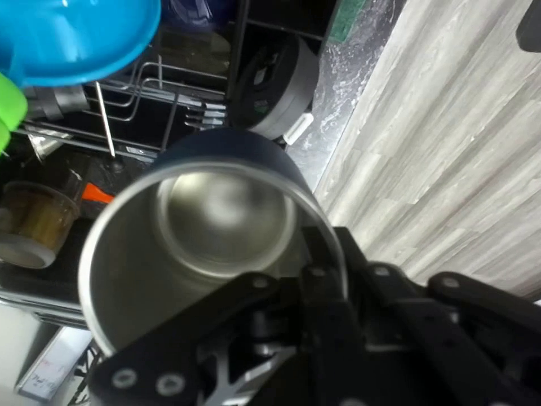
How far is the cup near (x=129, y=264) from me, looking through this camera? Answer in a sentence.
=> The cup near (x=129, y=264) sits about 18.3 cm away.
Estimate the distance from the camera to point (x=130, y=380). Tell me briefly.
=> 8.2 cm, roughly.
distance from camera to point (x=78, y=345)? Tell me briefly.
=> Estimated at 123.7 cm.
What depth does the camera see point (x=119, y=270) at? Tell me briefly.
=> 17.4 cm, roughly.
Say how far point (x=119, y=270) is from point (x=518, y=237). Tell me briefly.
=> Just about 275.0 cm.
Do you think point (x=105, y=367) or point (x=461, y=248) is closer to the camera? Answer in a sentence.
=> Point (x=105, y=367) is closest.
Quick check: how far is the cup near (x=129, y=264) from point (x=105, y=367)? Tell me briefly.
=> Looks like 10.2 cm.
